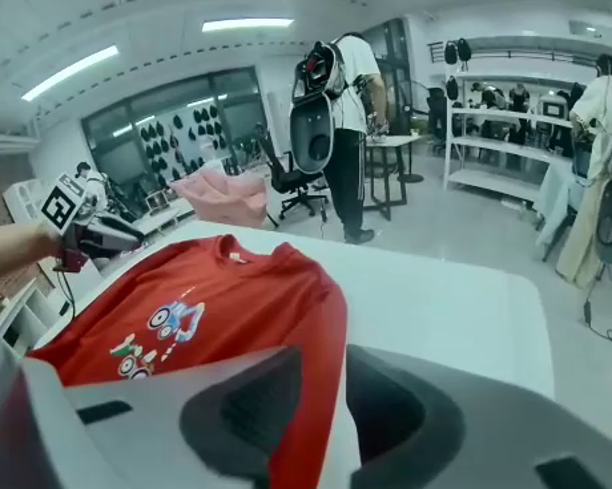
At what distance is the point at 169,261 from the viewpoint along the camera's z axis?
0.357 metres

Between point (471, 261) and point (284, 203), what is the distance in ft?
7.386

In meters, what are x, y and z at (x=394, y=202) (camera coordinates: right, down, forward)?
(0.994, -0.480, 2.112)

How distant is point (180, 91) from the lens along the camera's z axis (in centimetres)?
302.3

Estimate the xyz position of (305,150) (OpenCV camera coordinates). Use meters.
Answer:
(-0.010, -0.579, 1.177)

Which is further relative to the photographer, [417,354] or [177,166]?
[177,166]

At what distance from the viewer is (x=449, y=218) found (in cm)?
168.8

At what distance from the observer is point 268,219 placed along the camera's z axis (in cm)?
246.2

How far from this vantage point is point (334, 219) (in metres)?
2.126

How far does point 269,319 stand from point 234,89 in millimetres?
4923

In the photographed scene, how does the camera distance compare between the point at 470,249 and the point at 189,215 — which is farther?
the point at 189,215

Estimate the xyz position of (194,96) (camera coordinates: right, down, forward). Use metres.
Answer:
(-2.236, -2.916, 3.208)

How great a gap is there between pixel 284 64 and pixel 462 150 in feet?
12.860

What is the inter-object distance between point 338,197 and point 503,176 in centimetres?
249.4

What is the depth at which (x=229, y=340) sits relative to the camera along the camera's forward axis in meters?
0.190

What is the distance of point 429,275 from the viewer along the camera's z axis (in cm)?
21.0

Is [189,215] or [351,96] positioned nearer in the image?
[351,96]

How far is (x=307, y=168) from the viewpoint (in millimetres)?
1164

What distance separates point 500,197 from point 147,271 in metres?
3.096

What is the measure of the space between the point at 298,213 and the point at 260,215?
2.417ft

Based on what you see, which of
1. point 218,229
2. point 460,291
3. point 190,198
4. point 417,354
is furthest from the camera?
point 190,198

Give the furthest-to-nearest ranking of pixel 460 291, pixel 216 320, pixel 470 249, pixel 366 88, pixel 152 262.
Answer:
pixel 470 249, pixel 366 88, pixel 152 262, pixel 216 320, pixel 460 291

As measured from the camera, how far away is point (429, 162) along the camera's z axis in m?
2.977
